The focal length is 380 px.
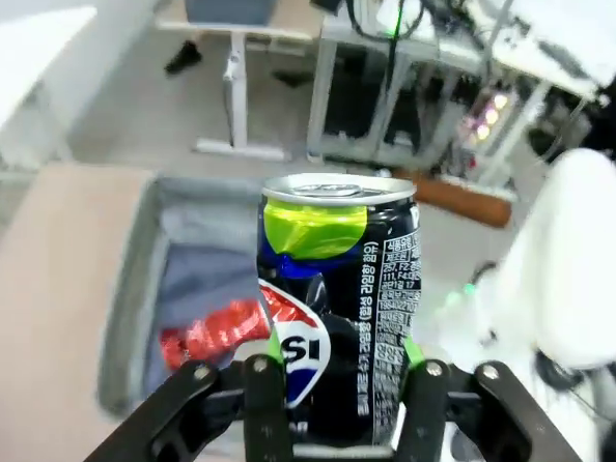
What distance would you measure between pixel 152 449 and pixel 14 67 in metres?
1.063

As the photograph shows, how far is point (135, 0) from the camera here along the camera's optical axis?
219.0 centimetres

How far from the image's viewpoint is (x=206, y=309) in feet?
1.478

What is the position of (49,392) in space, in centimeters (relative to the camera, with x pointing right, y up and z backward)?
(-32.3, -20.0, -35.9)

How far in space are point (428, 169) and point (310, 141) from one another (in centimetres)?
56.9

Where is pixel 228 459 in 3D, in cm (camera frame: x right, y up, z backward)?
(-8.9, -25.3, -35.8)

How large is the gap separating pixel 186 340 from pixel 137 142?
161.2 cm

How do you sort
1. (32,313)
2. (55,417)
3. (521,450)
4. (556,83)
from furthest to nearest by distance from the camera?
(556,83), (32,313), (55,417), (521,450)

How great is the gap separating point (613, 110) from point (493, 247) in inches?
49.66

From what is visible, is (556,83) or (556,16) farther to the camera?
(556,83)

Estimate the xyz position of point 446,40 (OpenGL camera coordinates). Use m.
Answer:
(0.548, 0.758, -1.295)

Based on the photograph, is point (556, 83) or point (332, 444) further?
point (556, 83)

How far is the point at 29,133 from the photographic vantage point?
1.532 metres

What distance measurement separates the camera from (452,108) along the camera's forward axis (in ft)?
4.713

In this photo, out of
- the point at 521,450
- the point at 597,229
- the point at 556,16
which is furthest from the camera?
the point at 556,16

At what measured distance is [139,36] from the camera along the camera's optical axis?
228.3 centimetres

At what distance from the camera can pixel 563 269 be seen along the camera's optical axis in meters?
0.269

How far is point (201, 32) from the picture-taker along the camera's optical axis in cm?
233.8

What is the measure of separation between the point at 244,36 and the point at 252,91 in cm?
69.8

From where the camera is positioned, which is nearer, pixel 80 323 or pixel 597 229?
pixel 597 229

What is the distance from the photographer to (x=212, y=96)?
1.942 metres

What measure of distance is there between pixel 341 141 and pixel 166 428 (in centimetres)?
162.6

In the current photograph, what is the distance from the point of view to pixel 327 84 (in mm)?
1419
